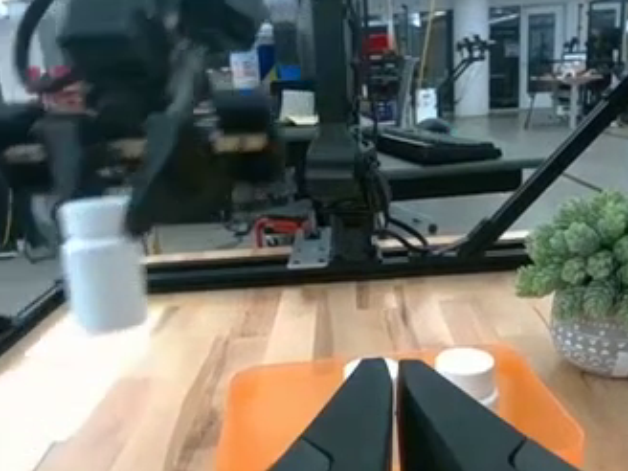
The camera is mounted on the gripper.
Q: The surface at (485, 435) to the surface at (152, 177), how far? (Unit: centimetres) Number only.
A: 26
Q: whether the surface at (201, 403) is farther from the viewer than the surface at (418, 470)
A: yes
Q: Which is closer to where the photo was taken from, the surface at (485, 435) or the surface at (77, 33)?
A: surface at (485, 435)
Q: Of the surface at (152, 177) and the surface at (502, 71), which one is farther from the camera?
A: surface at (502, 71)
Q: Give me the range from the camera to the surface at (577, 79). (Unit: centimetres) Number only.
A: 359
